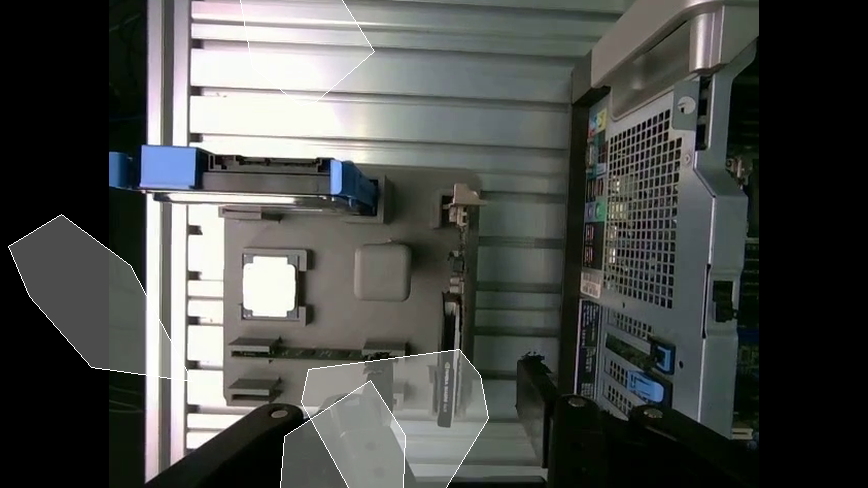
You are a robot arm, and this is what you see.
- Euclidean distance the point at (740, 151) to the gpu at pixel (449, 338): 29.2 cm
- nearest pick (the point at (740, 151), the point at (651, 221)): the point at (651, 221)
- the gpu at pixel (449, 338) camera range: 27.8 cm
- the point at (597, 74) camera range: 29.1 cm
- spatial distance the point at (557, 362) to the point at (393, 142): 23.9 cm
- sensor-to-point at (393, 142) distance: 35.4 cm
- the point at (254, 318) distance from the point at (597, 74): 32.9 cm
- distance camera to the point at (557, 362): 35.0 cm
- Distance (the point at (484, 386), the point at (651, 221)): 20.5 cm
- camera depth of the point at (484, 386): 36.3 cm
